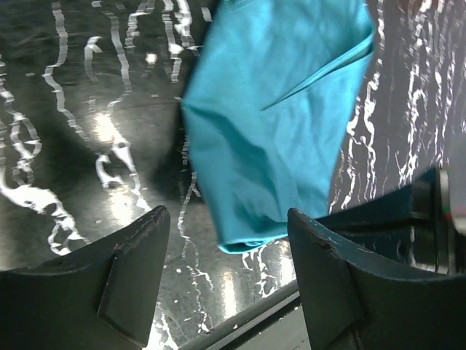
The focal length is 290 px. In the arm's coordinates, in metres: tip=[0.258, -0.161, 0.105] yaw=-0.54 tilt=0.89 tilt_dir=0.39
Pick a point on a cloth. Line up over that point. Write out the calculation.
Cloth: pixel (274, 85)
Spot straight below the gripper: (159, 181)
Gap right in the picture ~ 0.118 m
Gap up in the picture ~ 0.083 m
Picture right, in the arm's axes = (cos(yaw), sin(yaw)) = (cos(-0.54), sin(-0.54)) = (0.858, -0.514)
Picture up, in the arm's axes = (-sin(yaw), cos(yaw)) = (0.514, 0.858)
Move = gap right * picture right + gap up * picture up = 0.118 * (0.858, -0.514) + 0.083 * (0.514, 0.858) = (0.144, 0.011) m
Target = tip + move = (0.258, -0.161) + (0.144, 0.011) = (0.402, -0.150) m
Distance to move = sqrt(0.144**2 + 0.011**2) = 0.144 m
Lined up before moving (within 0.02 m)? 0.144 >= 0.02, so no
